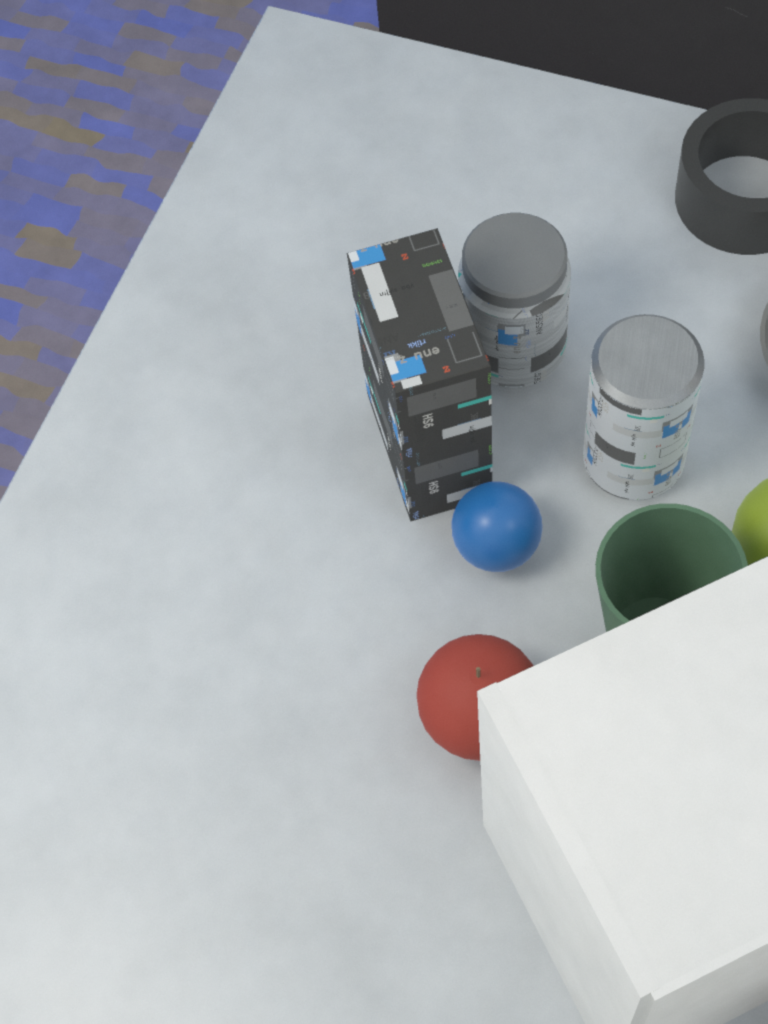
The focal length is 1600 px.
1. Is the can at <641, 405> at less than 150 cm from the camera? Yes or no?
yes
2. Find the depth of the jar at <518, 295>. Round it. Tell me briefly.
Depth: 98 cm.
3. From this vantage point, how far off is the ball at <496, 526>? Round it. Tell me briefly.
Approximately 97 cm.
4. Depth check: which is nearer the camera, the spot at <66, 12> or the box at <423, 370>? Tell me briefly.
The box at <423, 370>, it seems.
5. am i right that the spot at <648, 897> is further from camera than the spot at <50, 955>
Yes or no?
no
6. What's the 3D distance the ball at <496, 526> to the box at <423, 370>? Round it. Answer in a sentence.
I get 12 cm.
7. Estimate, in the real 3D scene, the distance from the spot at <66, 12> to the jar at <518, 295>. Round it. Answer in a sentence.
They're about 140 cm apart.
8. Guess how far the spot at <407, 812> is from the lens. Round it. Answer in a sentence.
I'd say 95 cm.
